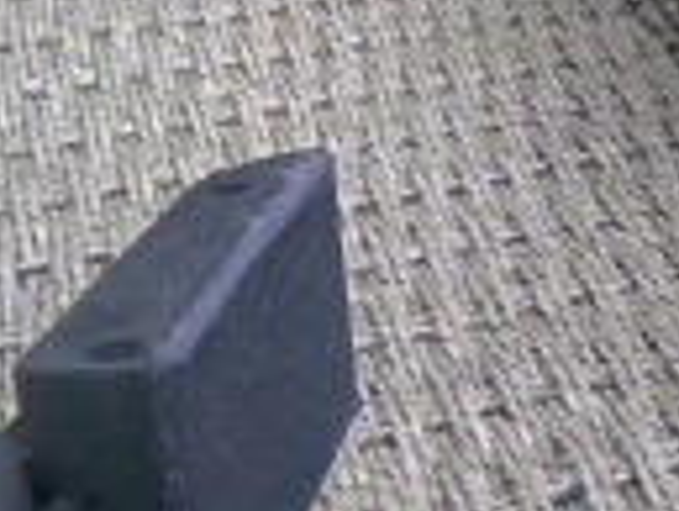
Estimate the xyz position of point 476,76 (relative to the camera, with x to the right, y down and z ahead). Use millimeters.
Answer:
(40, -52, 337)

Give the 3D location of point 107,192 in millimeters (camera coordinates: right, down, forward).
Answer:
(-53, -15, 303)

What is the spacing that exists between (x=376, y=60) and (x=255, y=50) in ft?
0.114

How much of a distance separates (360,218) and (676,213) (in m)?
0.080

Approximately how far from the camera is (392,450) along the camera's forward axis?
0.235 m

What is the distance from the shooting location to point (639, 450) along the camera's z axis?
0.747 feet

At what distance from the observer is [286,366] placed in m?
0.096

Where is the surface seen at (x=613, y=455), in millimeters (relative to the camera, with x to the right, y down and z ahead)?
(55, 41, 228)

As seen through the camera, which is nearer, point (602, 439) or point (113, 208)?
point (602, 439)

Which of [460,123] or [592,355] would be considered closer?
[592,355]

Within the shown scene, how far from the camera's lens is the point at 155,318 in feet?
0.272

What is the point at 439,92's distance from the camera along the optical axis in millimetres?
331

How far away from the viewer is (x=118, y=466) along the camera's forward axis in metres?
0.078

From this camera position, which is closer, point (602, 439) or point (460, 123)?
point (602, 439)

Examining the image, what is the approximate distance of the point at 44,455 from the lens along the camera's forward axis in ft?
0.262

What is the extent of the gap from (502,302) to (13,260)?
0.361 feet

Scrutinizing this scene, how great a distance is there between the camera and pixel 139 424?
7.7cm

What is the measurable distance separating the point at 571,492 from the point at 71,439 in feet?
0.524

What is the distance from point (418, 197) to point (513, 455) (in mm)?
87

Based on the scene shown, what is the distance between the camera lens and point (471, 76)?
337 millimetres

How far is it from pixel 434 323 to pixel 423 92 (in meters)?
0.094
